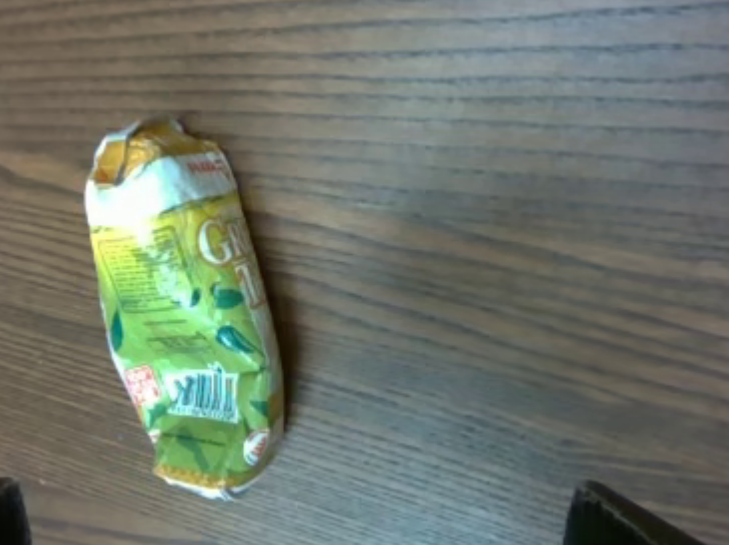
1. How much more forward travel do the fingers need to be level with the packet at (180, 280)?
13 cm
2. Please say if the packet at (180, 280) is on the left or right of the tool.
left
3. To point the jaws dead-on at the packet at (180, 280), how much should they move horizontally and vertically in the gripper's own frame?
left 4 cm and down 2 cm
